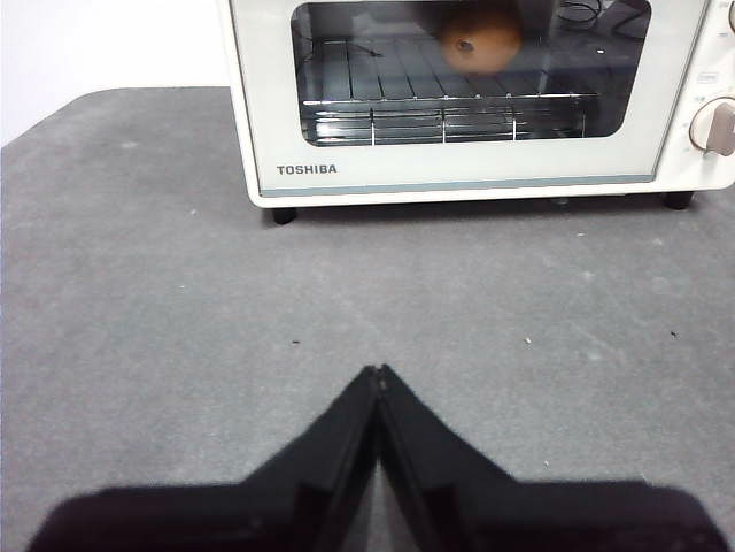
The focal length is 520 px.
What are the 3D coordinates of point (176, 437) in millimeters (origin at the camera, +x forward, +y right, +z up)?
(247, -94, -76)

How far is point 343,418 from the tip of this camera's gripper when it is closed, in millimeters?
24

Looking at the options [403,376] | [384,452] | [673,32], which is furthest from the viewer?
[673,32]

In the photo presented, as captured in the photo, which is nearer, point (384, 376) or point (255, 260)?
point (384, 376)

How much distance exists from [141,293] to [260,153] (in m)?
0.121

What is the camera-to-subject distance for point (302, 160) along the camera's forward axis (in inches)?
14.31

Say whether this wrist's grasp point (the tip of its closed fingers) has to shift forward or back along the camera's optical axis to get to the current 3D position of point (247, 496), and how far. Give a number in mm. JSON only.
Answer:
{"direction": "back", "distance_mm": 67}

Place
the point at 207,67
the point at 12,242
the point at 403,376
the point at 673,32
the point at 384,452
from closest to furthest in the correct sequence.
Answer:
1. the point at 384,452
2. the point at 403,376
3. the point at 673,32
4. the point at 12,242
5. the point at 207,67

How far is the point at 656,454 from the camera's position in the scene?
235mm

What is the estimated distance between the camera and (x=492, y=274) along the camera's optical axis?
0.349 m

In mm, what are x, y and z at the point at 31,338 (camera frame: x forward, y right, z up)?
(304, -200, -36)

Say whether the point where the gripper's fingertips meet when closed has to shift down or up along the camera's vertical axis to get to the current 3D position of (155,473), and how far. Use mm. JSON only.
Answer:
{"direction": "down", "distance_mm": 57}

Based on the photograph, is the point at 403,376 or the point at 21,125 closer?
the point at 403,376

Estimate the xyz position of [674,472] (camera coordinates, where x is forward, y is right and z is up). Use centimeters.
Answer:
(22.8, 13.0, -8.5)

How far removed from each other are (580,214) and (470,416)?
22.9cm

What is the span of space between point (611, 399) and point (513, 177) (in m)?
0.181

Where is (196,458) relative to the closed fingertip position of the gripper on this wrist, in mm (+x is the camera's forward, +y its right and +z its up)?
(114, -82, -53)

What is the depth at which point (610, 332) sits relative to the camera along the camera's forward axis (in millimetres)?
301

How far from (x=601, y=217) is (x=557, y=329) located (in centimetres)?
14.6

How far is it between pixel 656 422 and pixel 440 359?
0.351 feet

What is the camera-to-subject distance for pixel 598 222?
40.2cm

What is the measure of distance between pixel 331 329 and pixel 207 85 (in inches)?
21.77

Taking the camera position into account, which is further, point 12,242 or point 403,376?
point 12,242

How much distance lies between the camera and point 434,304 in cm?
32.4

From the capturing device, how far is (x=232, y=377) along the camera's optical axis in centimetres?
27.7

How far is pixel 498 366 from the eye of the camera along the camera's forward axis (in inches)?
11.05

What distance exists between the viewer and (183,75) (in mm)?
717
